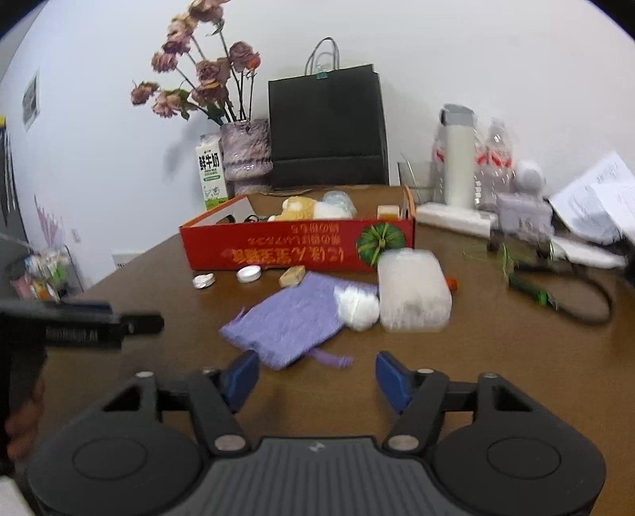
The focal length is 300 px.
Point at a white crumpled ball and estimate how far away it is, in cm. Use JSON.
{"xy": [357, 306], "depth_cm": 26.5}
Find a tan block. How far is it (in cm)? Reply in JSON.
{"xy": [293, 276], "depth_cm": 35.1}
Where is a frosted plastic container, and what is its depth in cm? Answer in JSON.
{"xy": [413, 290], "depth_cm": 25.1}
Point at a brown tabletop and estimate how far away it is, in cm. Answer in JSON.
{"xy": [496, 357], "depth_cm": 20.8}
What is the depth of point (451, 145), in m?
0.477
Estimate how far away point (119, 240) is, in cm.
111.4
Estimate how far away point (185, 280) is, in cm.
40.6
